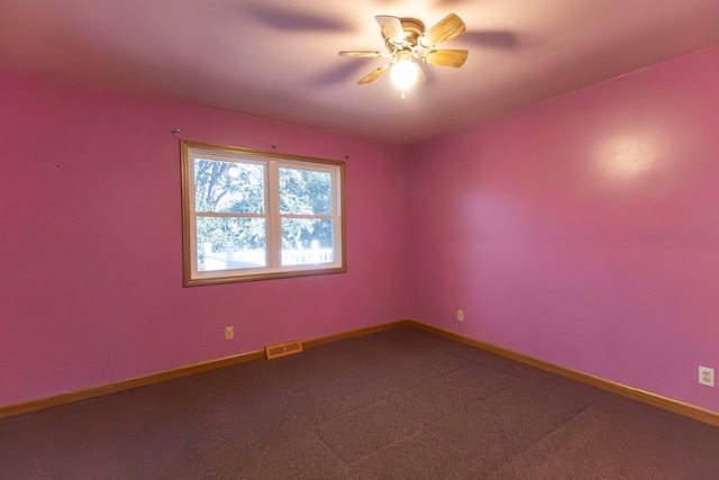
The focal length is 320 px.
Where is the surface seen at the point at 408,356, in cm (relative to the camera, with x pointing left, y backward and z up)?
(-51, -328, -121)

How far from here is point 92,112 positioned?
2498mm

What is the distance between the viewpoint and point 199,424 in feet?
7.02

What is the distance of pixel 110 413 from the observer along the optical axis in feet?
7.44

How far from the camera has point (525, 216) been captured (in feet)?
10.1

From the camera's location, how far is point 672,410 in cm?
222

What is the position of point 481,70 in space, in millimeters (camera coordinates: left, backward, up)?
(-889, -2305, 1237)

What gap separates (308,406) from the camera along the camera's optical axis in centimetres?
235

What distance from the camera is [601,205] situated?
2564 millimetres

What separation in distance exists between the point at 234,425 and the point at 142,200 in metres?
1.97

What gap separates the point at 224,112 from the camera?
9.96 ft

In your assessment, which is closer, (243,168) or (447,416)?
(447,416)

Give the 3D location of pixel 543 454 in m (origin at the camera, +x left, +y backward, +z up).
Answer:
(-1.05, -1.81, -1.23)

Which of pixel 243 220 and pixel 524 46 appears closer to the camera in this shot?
pixel 524 46

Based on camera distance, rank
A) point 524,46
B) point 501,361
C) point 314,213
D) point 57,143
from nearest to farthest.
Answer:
point 524,46 → point 57,143 → point 501,361 → point 314,213

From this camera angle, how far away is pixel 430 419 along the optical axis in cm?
216

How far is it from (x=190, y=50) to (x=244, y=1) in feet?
2.09

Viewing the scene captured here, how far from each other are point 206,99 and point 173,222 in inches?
44.0

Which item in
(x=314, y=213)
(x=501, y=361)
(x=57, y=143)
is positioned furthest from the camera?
(x=314, y=213)

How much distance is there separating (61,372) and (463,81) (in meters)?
3.83

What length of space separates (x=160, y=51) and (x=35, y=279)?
6.21 feet

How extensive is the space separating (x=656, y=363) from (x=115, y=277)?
424 cm
